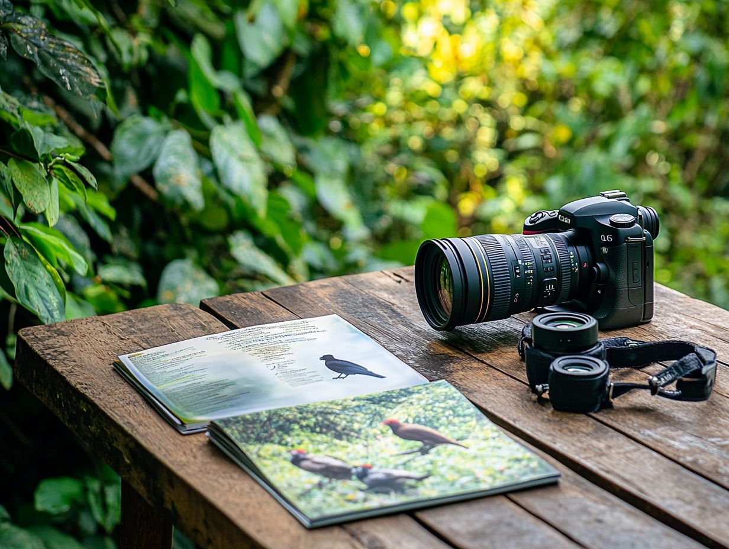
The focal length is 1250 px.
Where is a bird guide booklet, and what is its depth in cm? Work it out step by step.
Pixel: (377, 454)
Edges: (211, 439), (558, 474)
Size in the image = sqrt((558 - 211)**2 + (474 - 439)**2) = 349 px
Actual size ~ 25.0 cm
Distance = focal length * actual size / size in the image = 1250 * 25.0 / 349 = 89.5 cm
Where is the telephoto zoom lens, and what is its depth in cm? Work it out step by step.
Pixel: (498, 275)
Edges: (416, 287), (593, 261)
Size in the image = sqrt((593 - 416)**2 + (287 - 261)**2) = 179 px
Actual size ~ 16.1 cm
Distance = focal length * actual size / size in the image = 1250 * 16.1 / 179 = 112.4 cm
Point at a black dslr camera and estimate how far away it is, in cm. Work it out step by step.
Pixel: (546, 267)
Edges: (417, 286), (651, 249)
Size in the image = sqrt((651 - 417)**2 + (286 - 249)**2) = 237 px
Actual size ~ 21.8 cm
Distance = focal length * actual size / size in the image = 1250 * 21.8 / 237 = 115.0 cm
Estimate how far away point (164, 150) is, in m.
1.539
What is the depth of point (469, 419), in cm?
94.9
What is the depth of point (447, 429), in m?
0.932
